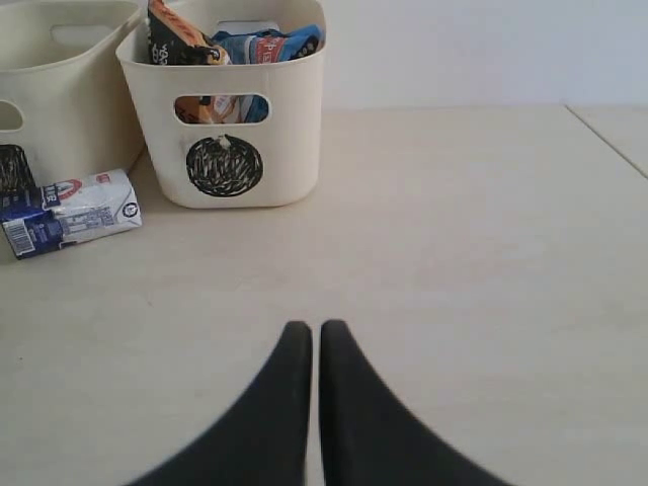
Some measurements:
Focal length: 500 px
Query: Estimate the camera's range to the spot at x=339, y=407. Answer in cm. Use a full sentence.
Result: Relative to the camera, the spot at x=339, y=407 sits at a depth of 7.9 cm.
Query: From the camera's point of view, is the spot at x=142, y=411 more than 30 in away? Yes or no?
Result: no
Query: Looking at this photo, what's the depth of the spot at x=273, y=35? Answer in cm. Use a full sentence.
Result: The z-distance from the camera to the spot at x=273, y=35 is 52.7 cm.
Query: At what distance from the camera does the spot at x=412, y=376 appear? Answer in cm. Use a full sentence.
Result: The spot at x=412, y=376 lies at roughly 32.1 cm from the camera.
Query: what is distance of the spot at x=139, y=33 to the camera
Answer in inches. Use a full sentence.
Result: The camera sees the spot at x=139, y=33 at a depth of 18.4 in.
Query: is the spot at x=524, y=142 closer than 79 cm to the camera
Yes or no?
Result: yes
